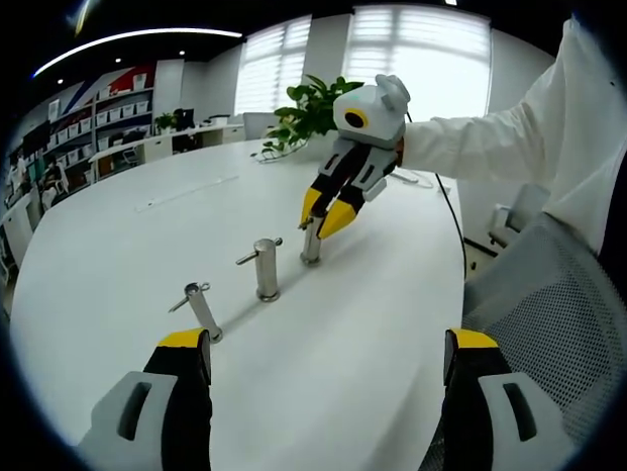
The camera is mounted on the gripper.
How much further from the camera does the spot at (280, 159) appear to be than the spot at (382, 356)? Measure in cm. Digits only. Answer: 61.3
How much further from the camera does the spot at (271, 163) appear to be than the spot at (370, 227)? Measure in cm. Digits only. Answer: 33.6
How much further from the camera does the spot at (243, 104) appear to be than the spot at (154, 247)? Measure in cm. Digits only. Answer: 304.9
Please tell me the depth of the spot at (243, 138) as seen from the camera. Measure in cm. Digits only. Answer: 293.4
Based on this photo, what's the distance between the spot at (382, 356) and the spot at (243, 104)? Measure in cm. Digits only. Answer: 428.4
